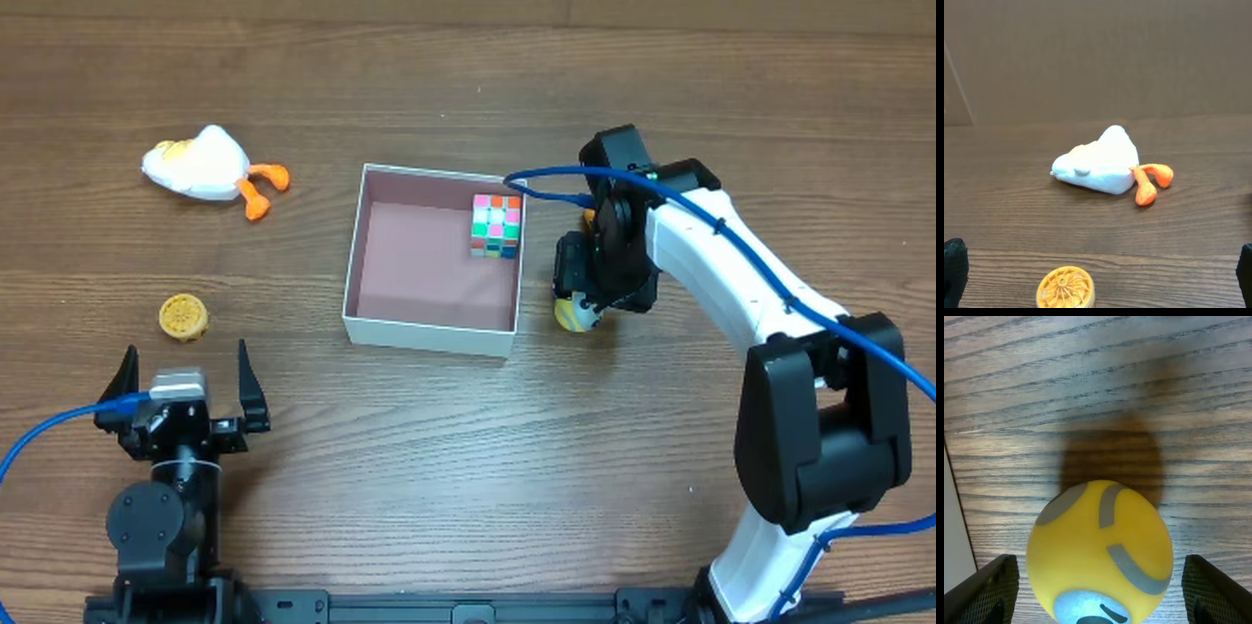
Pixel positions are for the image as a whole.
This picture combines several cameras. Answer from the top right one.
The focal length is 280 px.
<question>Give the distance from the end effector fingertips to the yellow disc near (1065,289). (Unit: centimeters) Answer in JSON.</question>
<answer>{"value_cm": 17.3}</answer>
